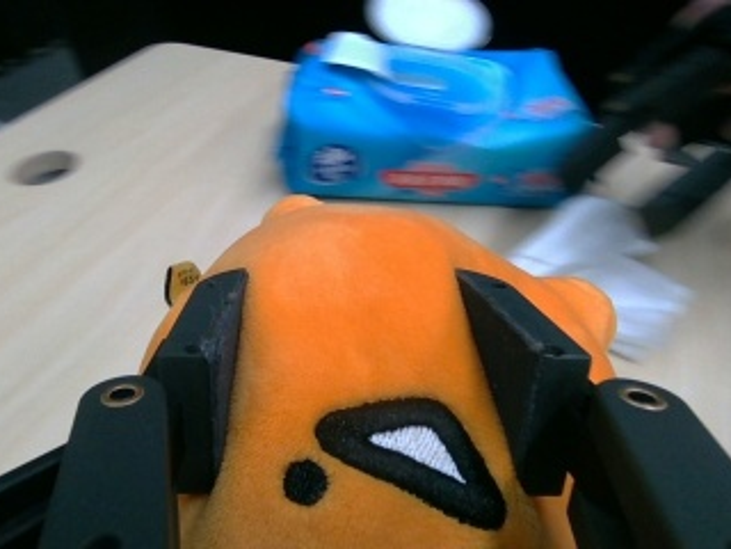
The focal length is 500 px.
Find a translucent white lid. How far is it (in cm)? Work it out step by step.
Location: (446, 26)
Edges: (368, 25), (489, 25)
Apparent size = 489 - 368 = 121 px
Actual size ≈ 9.3 cm
Depth = focal length · actual size / apparent size = 500 · 9.3 / 121 = 38.4 cm
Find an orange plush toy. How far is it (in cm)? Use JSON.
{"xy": [364, 463], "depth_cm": 7.4}
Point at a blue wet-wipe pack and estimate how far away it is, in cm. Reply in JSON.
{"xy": [421, 124], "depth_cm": 30.3}
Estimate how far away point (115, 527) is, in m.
0.046
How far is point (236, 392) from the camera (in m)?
0.082
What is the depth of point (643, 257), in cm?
29.9
